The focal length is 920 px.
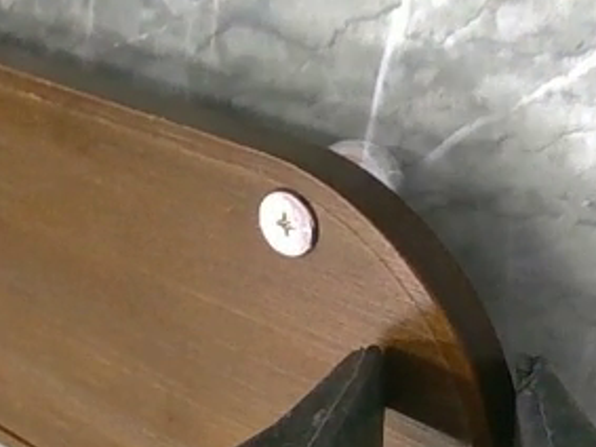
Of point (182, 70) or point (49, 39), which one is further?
point (49, 39)

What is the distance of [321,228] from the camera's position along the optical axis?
149 mm

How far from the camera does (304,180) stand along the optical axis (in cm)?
14.8

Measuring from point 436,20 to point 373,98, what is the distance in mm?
21

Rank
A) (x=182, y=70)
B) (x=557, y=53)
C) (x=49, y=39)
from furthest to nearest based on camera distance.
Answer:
(x=49, y=39), (x=182, y=70), (x=557, y=53)

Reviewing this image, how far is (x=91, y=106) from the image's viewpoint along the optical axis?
0.587 ft

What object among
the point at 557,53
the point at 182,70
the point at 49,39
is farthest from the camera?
the point at 49,39

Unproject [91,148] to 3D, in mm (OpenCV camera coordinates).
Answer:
(-37, -14, 183)

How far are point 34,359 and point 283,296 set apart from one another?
3.48 inches

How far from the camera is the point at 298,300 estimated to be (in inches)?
6.21

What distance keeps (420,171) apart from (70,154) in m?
0.07

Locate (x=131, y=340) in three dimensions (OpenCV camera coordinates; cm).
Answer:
(-3.3, 2.4, 19.6)

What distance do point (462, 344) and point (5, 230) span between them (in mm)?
117

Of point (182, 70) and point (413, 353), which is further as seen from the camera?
point (182, 70)

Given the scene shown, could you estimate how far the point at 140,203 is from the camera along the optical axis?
178mm

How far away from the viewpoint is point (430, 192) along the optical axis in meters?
0.17

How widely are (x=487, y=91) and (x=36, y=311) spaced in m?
0.12

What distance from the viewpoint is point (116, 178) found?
18.0 centimetres

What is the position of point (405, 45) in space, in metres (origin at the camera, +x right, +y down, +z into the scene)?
(0.019, -0.031, 0.161)

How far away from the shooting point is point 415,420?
14.8 cm

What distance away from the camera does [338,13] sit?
169 mm

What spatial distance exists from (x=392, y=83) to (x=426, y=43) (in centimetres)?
1.1
